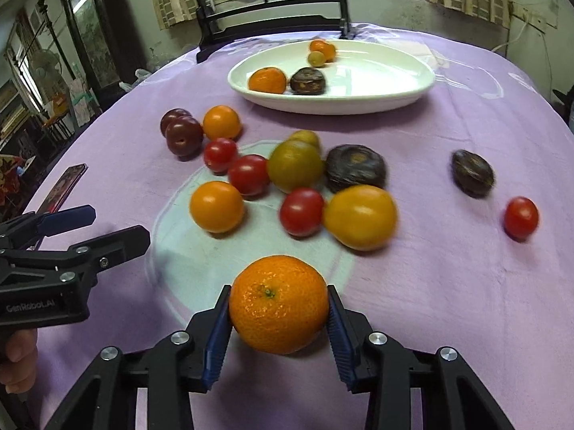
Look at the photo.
Operator: The orange @ 279,309 — how wide is it in reality?
Robot: Roughly 1.6 inches.
Operator: Kindly provide the distance between the orange @ 279,309 and the dark fruit @ 350,165.
Robot: Roughly 4.2 inches.
Operator: Hey, how wide's the red tomato @ 302,208?
Robot: Roughly 1.0 inches.
